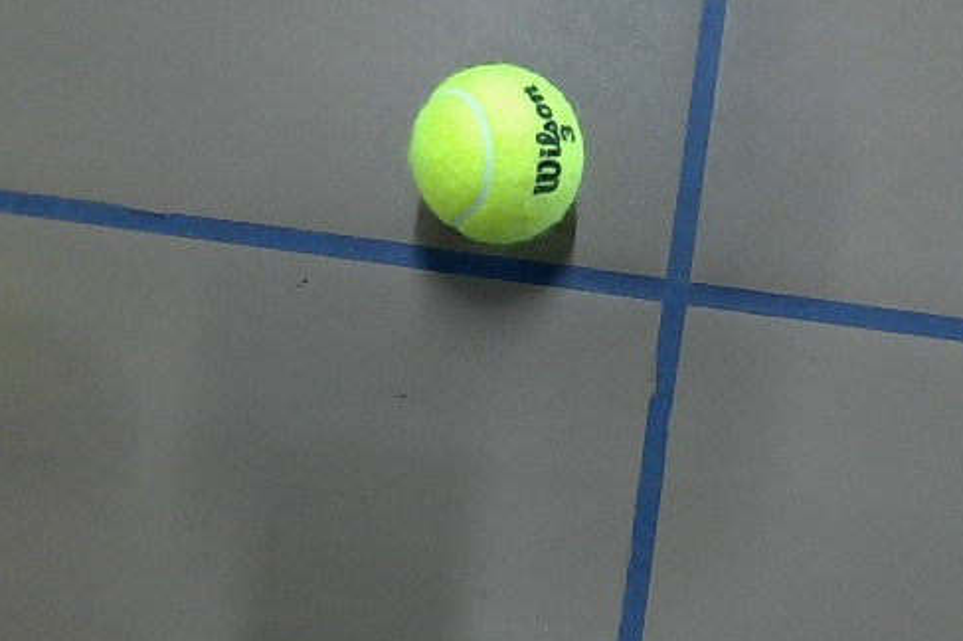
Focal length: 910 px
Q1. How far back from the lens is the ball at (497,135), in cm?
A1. Close to 32.8 centimetres.

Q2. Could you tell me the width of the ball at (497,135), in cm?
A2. roughly 6.6 centimetres

